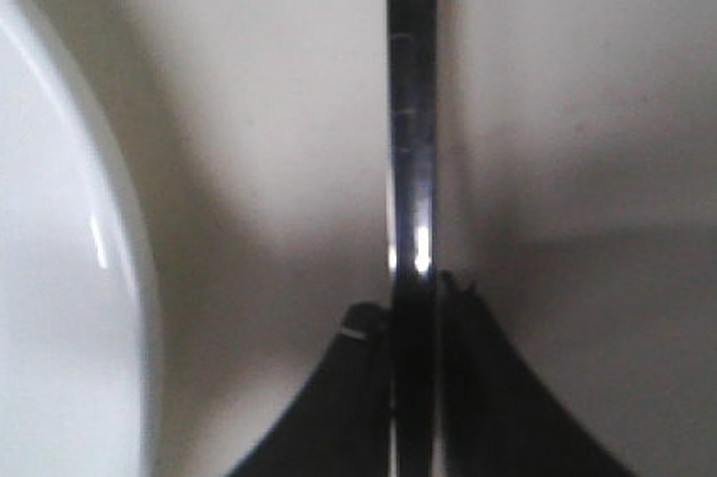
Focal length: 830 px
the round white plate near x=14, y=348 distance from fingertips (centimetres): 7
